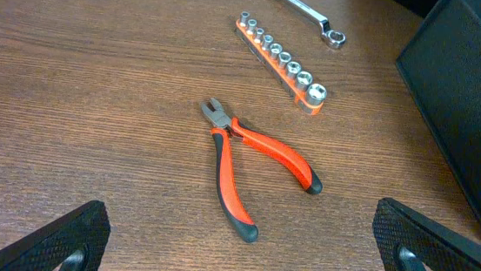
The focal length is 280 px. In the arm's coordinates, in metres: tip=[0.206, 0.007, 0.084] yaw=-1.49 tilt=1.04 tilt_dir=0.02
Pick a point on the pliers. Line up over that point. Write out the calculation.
Pliers: at (228, 127)
Spot straight below the gripper: (224, 254)
Offset right in the picture ≈ -0.002 m
Offset up in the picture ≈ 0.086 m
Picture right, in the arm's axes = (cos(yaw), sin(yaw)) = (cos(-1.49), sin(-1.49)) = (0.081, -0.997)
Picture up, in the arm's axes = (-sin(yaw), cos(yaw)) = (0.997, 0.081)
Move = offset right × picture right + offset up × picture up = -0.002 × (0.081, -0.997) + 0.086 × (0.997, 0.081) = (0.086, 0.009) m
New position = tip + move = (0.206, 0.007) + (0.086, 0.009) = (0.292, 0.016) m
Length of the move = √(0.086² + 0.009²) = 0.086 m
Lined up before the move (within 0.02 m)? 0.086 ≥ 0.02, so no
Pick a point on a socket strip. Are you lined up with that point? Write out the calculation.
Socket strip: at (307, 92)
Spot straight below the gripper: (224, 254)
Offset right in the picture ≈ 0.061 m
Offset up in the picture ≈ 0.118 m
Picture right, in the arm's axes = (cos(yaw), sin(yaw)) = (cos(-1.49), sin(-1.49)) = (0.081, -0.997)
Picture up, in the arm's axes = (-sin(yaw), cos(yaw)) = (0.997, 0.081)
Move = offset right × picture right + offset up × picture up = 0.061 × (0.081, -0.997) + 0.118 × (0.997, 0.081) = (0.123, -0.051) m
New position = tip + move = (0.206, 0.007) + (0.123, -0.051) = (0.329, -0.044) m
Length of the move = √(0.123² + (-0.051)²) = 0.133 m
Lined up (within 0.02 m)? 0.133 ≥ 0.02, so no
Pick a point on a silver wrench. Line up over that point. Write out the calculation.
Silver wrench: at (332, 37)
Spot straight below the gripper: (224, 254)
Offset right in the picture ≈ 0.101 m
Offset up in the picture ≈ 0.203 m
Picture right, in the arm's axes = (cos(yaw), sin(yaw)) = (cos(-1.49), sin(-1.49)) = (0.081, -0.997)
Picture up, in the arm's axes = (-sin(yaw), cos(yaw)) = (0.997, 0.081)
Move = offset right × picture right + offset up × picture up = 0.101 × (0.081, -0.997) + 0.203 × (0.997, 0.081) = (0.211, -0.084) m
New position = tip + move = (0.206, 0.007) + (0.211, -0.084) = (0.417, -0.077) m
Length of the move = √(0.211² + (-0.084)²) = 0.227 m
Lined up before the move (within 0.02 m)? 0.227 ≥ 0.02, so no
